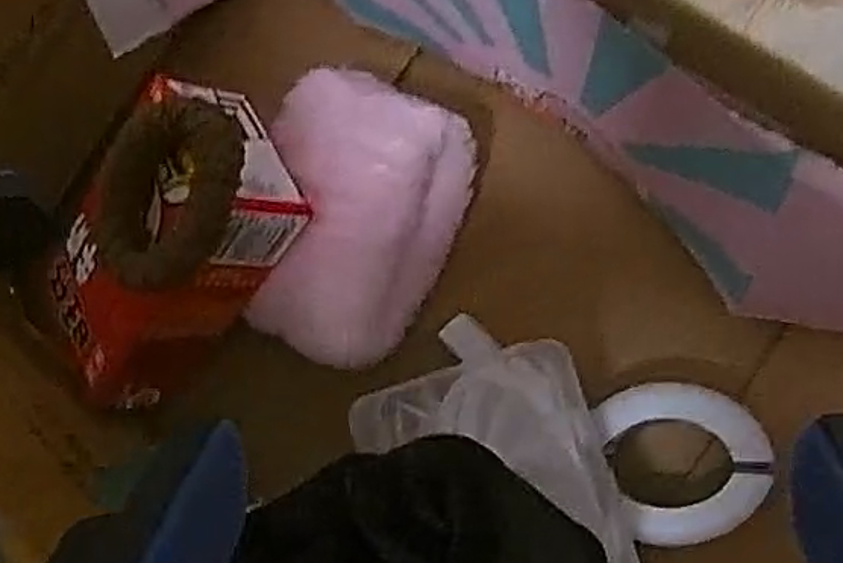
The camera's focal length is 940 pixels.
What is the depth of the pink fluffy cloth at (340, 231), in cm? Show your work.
Actual span ~ 7.2 cm
Edge pixels: (292, 346), (401, 91)
Span in pixels = sqrt((401 - 292)**2 + (346 - 91)**2) = 277 px
Depth = focal length * actual span / span in pixels = 940 * 7.2 / 277 = 24.4 cm
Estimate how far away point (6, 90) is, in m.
0.237
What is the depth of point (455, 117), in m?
0.245
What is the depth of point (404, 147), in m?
0.231
